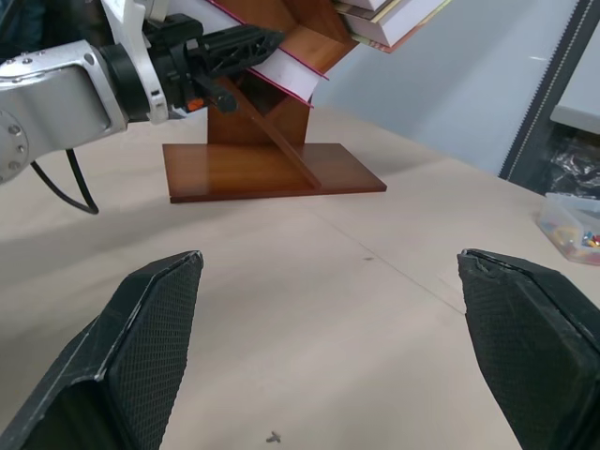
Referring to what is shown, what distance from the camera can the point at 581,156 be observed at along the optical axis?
0.832 meters

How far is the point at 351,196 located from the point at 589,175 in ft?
2.262

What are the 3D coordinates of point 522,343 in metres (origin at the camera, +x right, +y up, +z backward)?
(0.044, -0.023, -0.070)

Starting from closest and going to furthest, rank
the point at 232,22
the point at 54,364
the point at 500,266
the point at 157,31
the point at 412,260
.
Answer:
the point at 54,364, the point at 500,266, the point at 157,31, the point at 232,22, the point at 412,260

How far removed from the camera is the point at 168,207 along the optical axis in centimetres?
42.5

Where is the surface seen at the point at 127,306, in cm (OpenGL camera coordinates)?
(-3.0, -1.5, -6.8)

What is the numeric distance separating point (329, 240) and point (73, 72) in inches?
10.83

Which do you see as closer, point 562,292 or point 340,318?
point 562,292

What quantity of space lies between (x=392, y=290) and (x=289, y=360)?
133mm

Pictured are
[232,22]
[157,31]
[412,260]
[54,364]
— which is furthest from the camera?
[412,260]

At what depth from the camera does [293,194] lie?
48.4cm

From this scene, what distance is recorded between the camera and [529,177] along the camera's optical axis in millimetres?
822

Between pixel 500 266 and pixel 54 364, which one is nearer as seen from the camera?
pixel 54 364

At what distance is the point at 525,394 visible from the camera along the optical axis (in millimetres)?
69

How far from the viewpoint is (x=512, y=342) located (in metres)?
0.074

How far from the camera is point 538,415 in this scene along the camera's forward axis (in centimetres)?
6.6

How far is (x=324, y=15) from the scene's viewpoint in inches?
16.49

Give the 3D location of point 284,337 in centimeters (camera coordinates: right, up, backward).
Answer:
(-0.6, -8.6, -28.3)

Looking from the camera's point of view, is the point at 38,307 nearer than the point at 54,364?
No

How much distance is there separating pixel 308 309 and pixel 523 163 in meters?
0.715

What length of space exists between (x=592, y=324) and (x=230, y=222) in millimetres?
374

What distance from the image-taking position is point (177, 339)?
8.3 cm

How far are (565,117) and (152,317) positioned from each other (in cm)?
92.2
